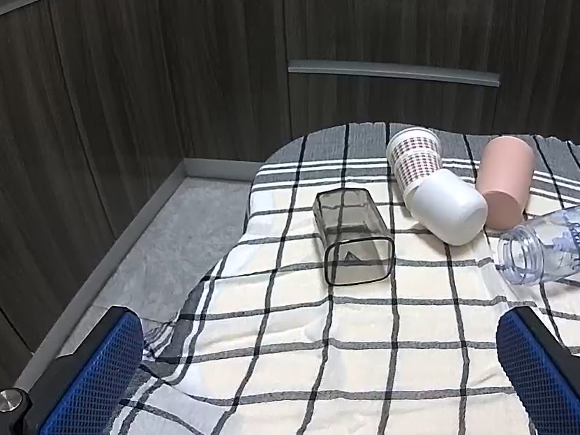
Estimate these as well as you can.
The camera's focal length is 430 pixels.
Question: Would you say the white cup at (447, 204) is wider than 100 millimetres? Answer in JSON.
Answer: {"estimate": false}

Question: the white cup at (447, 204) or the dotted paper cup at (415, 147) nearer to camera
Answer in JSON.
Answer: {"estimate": "white cup"}

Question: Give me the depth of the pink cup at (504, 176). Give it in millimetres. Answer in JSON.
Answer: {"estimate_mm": 464}

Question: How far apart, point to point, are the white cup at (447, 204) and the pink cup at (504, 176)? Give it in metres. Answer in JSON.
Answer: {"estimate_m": 0.090}

